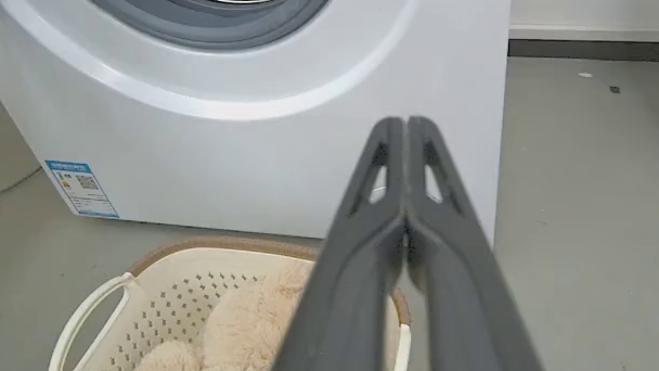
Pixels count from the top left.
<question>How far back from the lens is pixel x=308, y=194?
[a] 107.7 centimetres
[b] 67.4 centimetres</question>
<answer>[b] 67.4 centimetres</answer>
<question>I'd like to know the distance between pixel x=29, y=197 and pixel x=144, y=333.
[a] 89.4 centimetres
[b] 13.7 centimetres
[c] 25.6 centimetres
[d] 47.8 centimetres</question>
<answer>[d] 47.8 centimetres</answer>
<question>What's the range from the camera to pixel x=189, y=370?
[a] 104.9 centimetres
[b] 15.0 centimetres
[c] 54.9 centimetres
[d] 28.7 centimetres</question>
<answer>[c] 54.9 centimetres</answer>
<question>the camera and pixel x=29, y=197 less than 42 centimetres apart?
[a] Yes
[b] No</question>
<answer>[b] No</answer>
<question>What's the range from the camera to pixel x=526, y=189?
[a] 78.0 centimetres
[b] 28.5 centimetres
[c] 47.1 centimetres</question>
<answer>[a] 78.0 centimetres</answer>
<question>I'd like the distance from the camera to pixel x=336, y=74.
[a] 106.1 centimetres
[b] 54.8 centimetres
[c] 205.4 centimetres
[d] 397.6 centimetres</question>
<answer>[b] 54.8 centimetres</answer>
